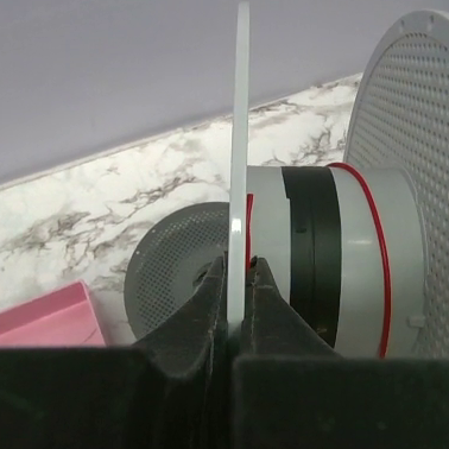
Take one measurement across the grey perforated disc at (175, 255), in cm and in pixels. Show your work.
Physical span ≈ 16.0 cm
Opposite edges: (128, 318), (216, 202)
Span in pixels = √((216 − 128)² + (318 − 202)²) = 146 px
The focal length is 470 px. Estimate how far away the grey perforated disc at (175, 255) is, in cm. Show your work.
Distance from the camera = focal length × physical span ÷ span in pixels = 470 × 16.0 ÷ 146 = 51.5 cm
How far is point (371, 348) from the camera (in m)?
0.159
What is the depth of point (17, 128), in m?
0.528
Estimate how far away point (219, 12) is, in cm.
51.0
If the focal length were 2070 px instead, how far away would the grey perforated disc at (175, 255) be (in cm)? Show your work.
Distance from the camera = focal length × physical span ÷ span in pixels = 2070 × 16.0 ÷ 146 = 226.8 cm
